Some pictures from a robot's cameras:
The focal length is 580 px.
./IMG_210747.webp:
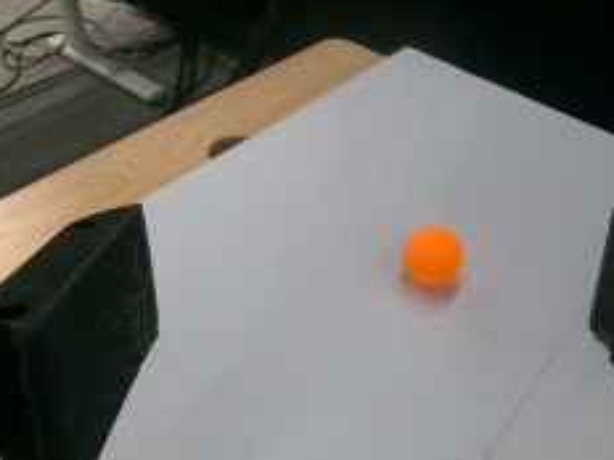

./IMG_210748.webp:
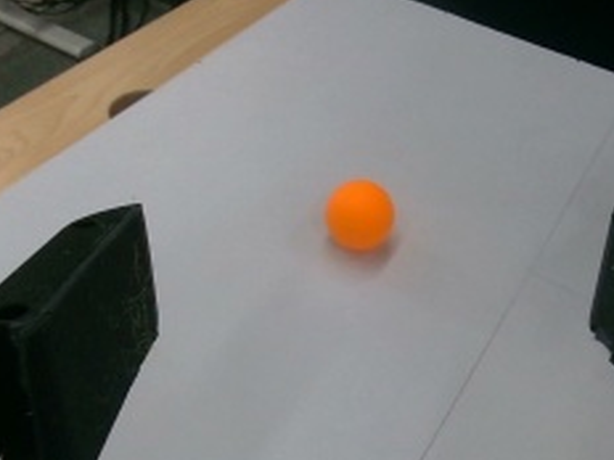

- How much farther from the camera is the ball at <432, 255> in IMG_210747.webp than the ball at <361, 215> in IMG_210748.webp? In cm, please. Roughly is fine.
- 5 cm.
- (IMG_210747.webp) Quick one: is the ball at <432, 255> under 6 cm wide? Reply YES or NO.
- YES.
